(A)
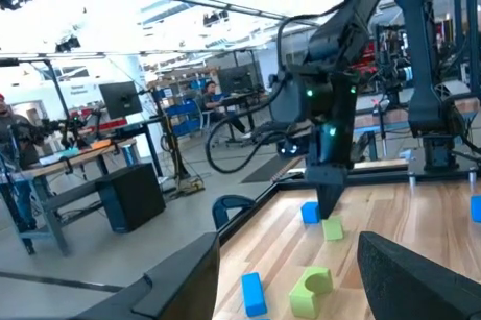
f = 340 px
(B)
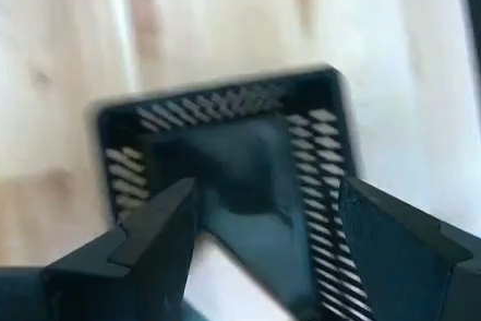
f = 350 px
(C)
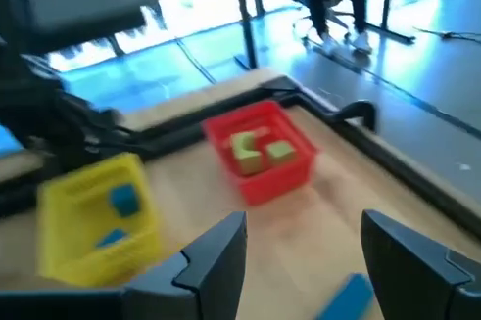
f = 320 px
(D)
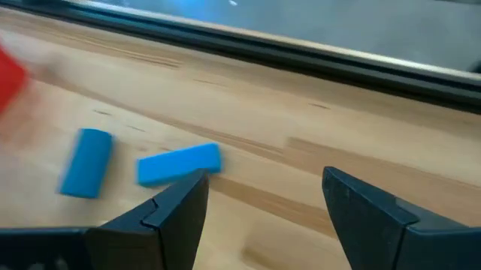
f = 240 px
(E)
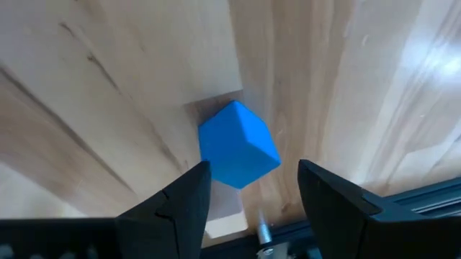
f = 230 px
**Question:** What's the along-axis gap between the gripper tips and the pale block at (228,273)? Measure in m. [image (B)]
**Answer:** 0.045 m

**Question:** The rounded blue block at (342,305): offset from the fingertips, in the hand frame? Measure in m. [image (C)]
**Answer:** right: 0.045 m, down: 0.154 m, forward: 0.121 m

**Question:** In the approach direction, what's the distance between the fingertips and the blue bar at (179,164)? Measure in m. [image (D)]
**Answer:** 0.100 m

